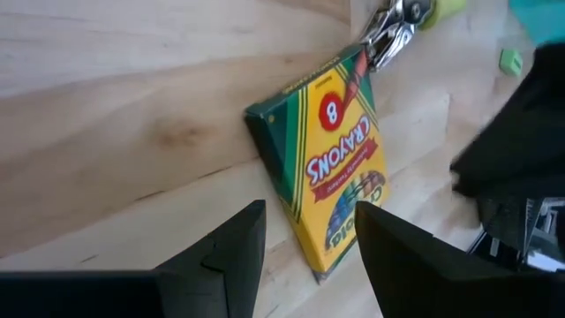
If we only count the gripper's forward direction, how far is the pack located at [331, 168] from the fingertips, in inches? 1 inch
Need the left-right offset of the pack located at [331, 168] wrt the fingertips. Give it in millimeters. 12 millimeters to the right
